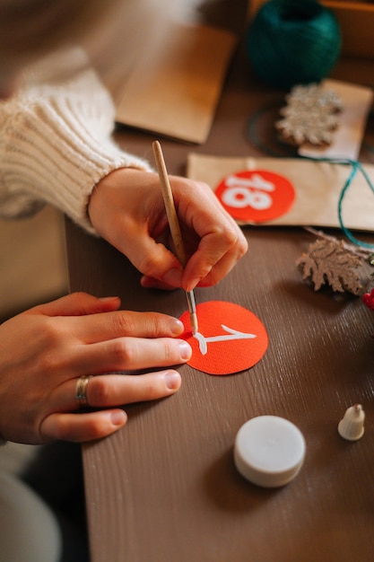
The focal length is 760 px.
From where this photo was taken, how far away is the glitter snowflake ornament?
636 mm
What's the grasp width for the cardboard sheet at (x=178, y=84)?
82 mm
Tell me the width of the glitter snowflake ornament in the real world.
54 mm
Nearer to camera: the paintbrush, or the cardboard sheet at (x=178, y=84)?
the paintbrush
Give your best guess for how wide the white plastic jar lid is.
39 mm
